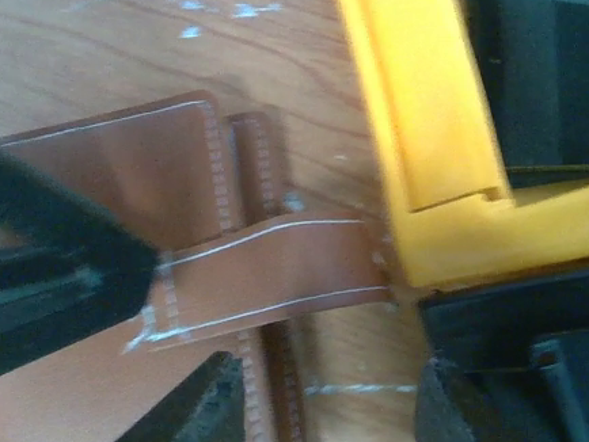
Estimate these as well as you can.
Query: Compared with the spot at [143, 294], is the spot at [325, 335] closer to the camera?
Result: no
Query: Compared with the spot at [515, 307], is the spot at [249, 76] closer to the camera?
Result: no
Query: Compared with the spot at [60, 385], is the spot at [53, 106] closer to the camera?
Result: no
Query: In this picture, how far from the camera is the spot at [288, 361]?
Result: about 0.140 m
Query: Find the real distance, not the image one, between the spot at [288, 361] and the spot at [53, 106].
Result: about 0.101 m
